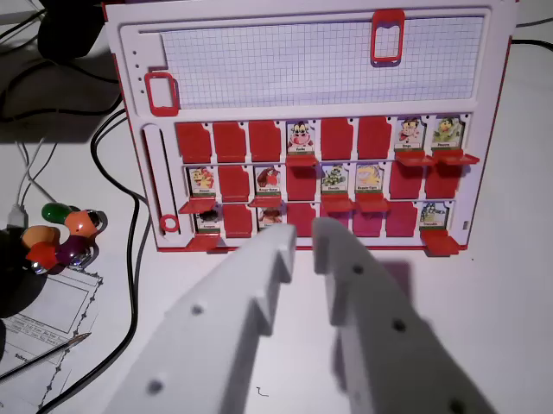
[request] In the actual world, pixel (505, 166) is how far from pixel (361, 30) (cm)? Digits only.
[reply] 23.5
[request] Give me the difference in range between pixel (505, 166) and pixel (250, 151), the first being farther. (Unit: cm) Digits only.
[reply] 6.8
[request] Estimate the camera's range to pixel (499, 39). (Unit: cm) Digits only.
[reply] 22.2
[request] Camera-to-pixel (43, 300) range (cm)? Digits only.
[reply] 30.0
